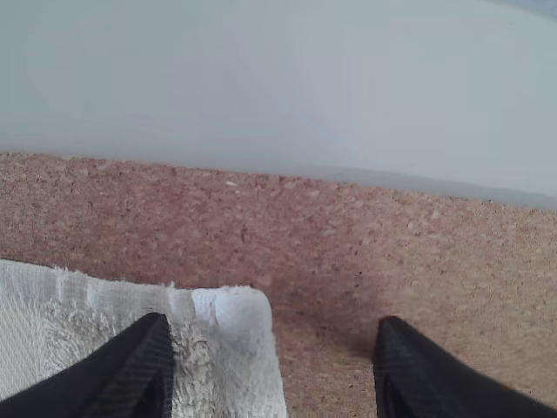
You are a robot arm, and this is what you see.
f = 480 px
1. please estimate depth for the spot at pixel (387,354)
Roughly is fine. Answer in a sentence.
From where the picture was taken, the spot at pixel (387,354) is about 9 cm away.
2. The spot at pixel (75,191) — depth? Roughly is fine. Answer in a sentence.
From the look of it, the spot at pixel (75,191) is 11 cm from the camera.
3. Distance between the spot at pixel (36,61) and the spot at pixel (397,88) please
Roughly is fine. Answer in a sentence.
The distance from the spot at pixel (36,61) to the spot at pixel (397,88) is 10 cm.
